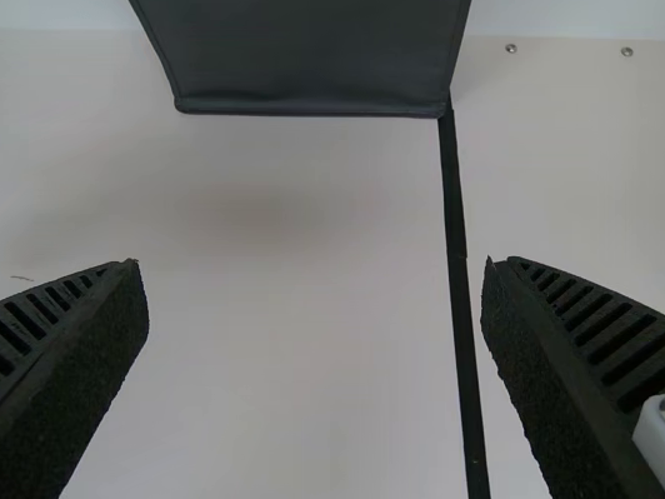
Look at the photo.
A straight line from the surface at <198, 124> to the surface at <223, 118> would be 3 cm long.
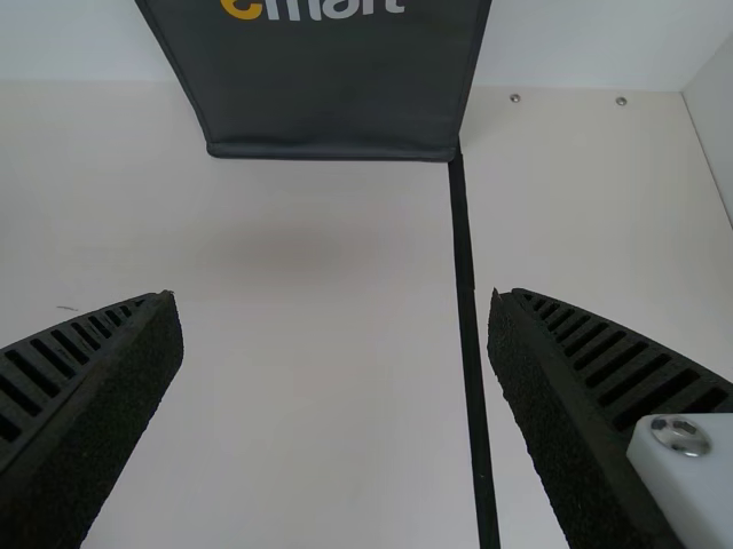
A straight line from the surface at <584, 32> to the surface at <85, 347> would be 60 cm long.
